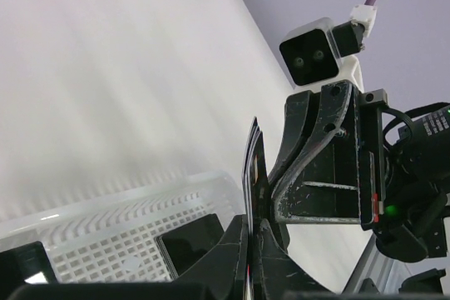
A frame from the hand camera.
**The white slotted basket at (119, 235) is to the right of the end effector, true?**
nope

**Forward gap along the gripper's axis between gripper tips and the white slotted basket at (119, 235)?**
6.7 centimeters.

